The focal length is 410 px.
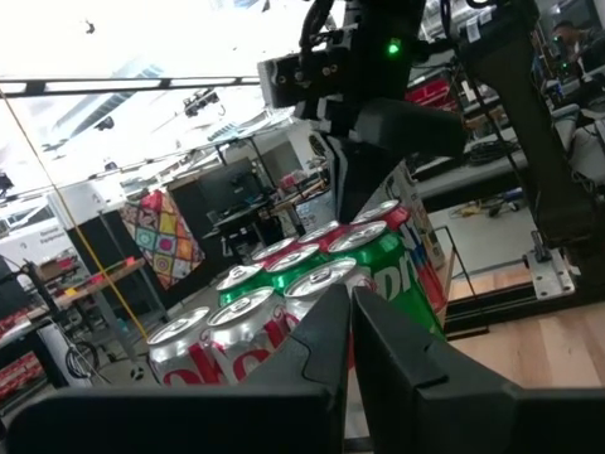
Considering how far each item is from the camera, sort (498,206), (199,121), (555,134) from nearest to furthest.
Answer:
(555,134)
(498,206)
(199,121)

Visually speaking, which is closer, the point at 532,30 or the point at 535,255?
the point at 532,30

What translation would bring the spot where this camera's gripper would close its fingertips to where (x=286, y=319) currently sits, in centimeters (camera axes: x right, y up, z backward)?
(-2.3, -4.2, -16.5)

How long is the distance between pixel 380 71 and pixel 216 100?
4906 millimetres

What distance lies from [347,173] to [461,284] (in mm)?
532

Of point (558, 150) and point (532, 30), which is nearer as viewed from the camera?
point (532, 30)

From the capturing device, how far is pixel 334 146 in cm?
32.8

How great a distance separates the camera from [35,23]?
302.3cm

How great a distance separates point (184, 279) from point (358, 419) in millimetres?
5567

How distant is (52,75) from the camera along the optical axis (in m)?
2.799

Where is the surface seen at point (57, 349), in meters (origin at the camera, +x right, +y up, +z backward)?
(-1.754, -0.880, -2.933)

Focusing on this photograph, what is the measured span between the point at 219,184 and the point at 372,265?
3923mm

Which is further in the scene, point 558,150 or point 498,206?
point 498,206

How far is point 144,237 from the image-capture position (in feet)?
17.862

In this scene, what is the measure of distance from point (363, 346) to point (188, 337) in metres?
0.252

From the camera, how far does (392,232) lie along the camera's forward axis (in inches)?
13.05

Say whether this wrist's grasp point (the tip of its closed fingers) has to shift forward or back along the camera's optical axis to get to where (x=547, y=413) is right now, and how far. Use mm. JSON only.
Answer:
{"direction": "back", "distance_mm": 75}

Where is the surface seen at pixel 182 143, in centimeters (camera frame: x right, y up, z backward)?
(-144.6, 100.9, -495.8)

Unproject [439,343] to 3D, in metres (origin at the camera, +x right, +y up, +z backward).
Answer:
(0.024, -0.020, -0.070)

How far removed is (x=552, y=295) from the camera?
571 millimetres

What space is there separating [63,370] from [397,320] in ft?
11.311

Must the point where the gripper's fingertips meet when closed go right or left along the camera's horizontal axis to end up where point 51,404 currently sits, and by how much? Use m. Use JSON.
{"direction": "left", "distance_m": 0.034}

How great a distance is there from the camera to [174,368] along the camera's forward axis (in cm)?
30.6

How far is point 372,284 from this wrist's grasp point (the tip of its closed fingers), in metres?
0.157

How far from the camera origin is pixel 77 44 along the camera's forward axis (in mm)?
3256

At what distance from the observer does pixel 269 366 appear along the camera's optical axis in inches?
2.50

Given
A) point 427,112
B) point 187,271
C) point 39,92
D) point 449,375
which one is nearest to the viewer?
point 449,375
